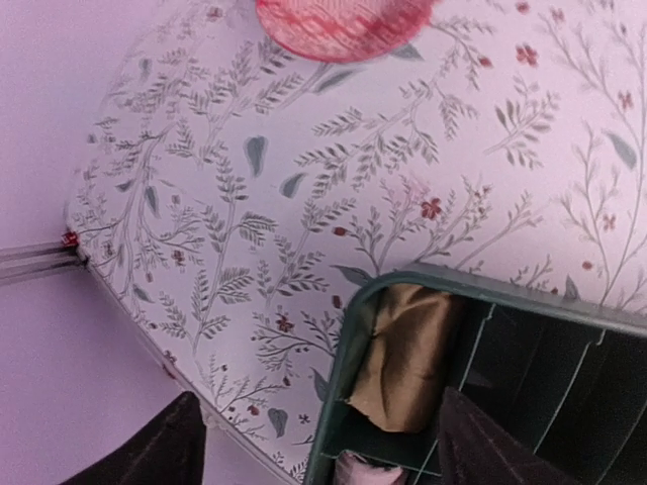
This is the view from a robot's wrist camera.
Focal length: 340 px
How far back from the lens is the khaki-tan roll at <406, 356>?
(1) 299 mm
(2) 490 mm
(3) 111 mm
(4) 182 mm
4
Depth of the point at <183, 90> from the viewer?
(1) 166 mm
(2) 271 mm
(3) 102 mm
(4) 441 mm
2
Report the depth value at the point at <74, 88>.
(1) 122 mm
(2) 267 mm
2
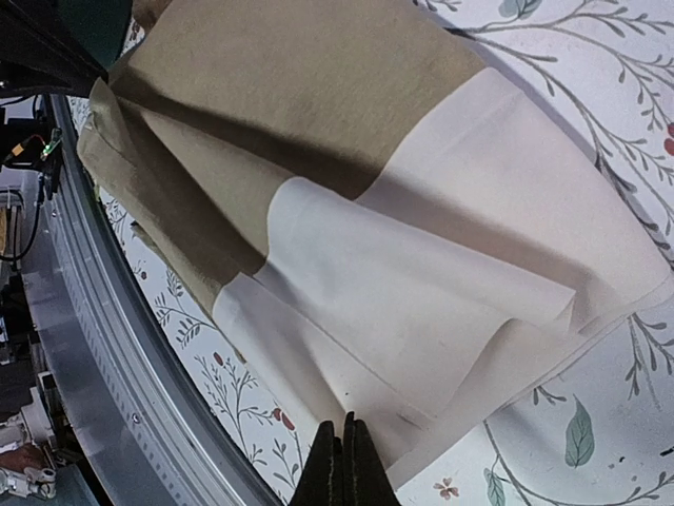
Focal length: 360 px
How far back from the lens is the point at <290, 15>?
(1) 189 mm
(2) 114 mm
2
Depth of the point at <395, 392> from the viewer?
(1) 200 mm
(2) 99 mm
2
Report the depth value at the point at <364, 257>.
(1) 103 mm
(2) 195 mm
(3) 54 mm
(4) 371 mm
1
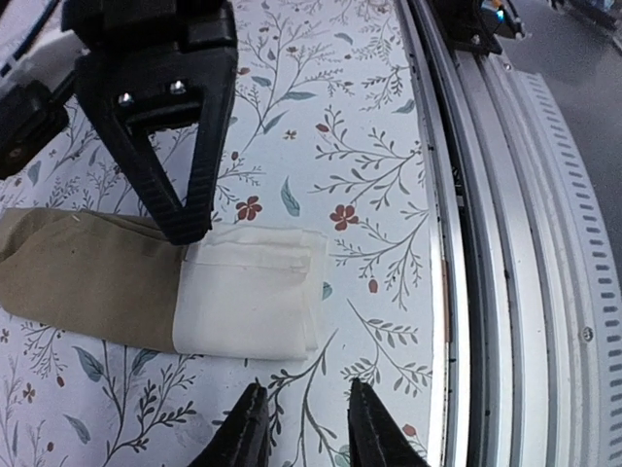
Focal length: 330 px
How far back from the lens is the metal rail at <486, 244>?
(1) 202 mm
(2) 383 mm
1
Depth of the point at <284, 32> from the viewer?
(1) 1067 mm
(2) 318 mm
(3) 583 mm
2
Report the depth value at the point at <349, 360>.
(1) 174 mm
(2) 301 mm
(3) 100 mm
1
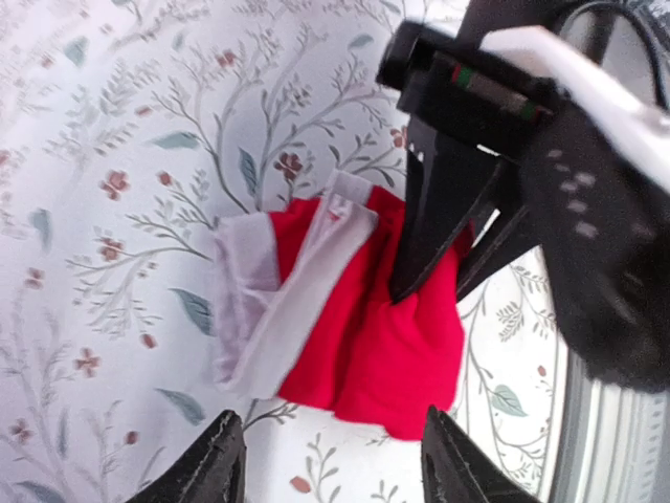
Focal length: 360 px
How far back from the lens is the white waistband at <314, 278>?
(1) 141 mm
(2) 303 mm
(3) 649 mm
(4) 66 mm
1
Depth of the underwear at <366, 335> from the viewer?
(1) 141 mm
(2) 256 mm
1
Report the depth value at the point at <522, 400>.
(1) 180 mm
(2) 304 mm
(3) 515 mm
1
